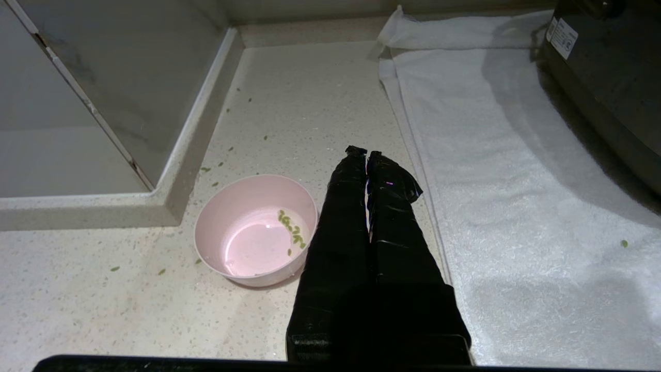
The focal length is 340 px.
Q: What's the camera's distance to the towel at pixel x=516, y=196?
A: Looks like 372mm.
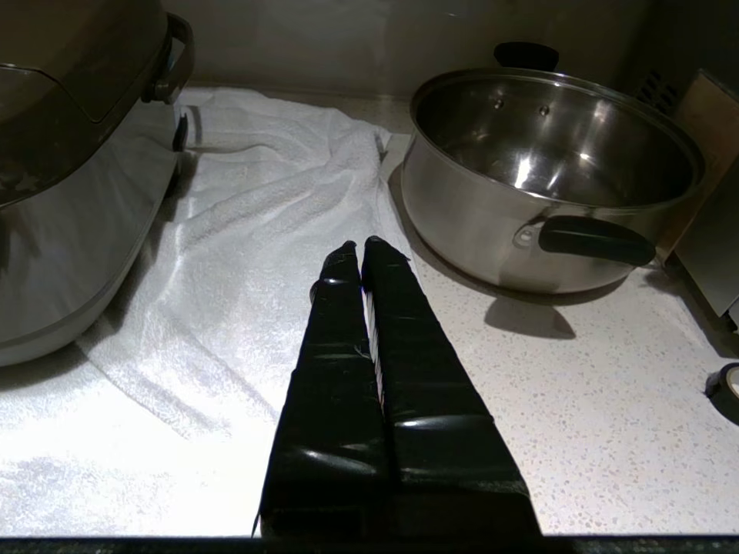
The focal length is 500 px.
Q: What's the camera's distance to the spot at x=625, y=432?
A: Looks like 359mm.
